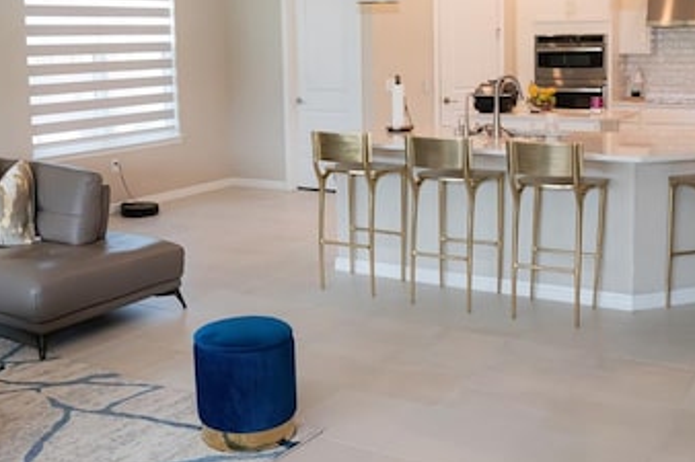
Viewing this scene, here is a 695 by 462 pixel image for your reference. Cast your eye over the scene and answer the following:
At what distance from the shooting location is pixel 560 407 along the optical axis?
3.92 m

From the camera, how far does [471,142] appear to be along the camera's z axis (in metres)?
5.45

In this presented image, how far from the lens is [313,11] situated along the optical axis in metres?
8.87

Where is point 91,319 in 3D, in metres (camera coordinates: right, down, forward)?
(-1.43, 0.49, 5.21)

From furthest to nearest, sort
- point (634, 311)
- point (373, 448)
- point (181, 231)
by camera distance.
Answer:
1. point (181, 231)
2. point (634, 311)
3. point (373, 448)

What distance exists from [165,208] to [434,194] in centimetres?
359

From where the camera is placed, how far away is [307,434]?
373 centimetres

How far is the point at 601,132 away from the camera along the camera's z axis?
6078mm

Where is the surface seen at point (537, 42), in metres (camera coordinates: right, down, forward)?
(1.91, -1.90, 9.00)

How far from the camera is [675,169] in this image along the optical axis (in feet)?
16.7

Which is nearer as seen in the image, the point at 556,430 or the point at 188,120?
the point at 556,430

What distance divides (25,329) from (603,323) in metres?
3.04

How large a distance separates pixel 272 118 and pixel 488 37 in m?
2.32

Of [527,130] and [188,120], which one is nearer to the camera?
[527,130]

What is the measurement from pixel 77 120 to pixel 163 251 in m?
3.11

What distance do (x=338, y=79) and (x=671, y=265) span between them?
4.49m

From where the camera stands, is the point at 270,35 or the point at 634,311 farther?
the point at 270,35

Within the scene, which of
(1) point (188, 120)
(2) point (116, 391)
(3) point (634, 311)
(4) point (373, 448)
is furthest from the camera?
(1) point (188, 120)

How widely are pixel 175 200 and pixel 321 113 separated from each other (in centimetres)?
166

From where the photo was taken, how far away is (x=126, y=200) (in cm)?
854

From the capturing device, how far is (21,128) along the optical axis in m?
7.41

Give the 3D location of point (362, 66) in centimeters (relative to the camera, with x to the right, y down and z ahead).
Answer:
(15, -156, 856)

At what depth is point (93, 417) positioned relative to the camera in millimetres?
3948
